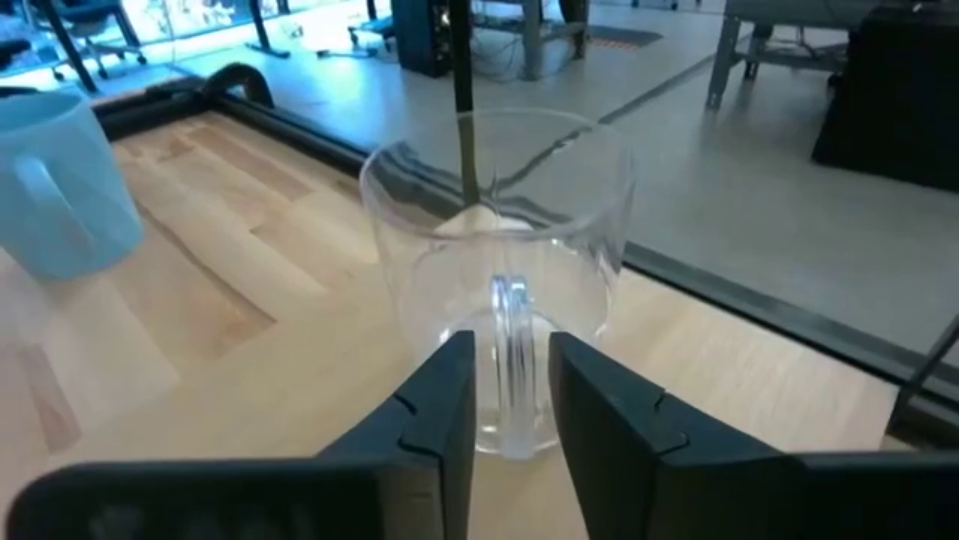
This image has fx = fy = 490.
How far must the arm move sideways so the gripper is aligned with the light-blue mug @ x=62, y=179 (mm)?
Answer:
257 millimetres left
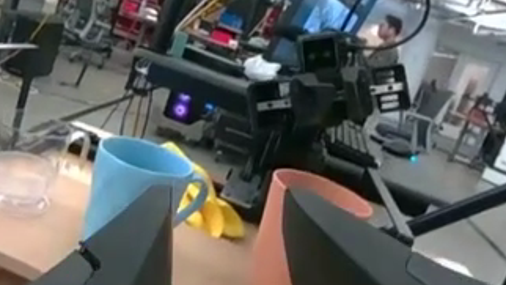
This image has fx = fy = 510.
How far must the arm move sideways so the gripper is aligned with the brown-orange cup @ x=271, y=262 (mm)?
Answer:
67 millimetres right
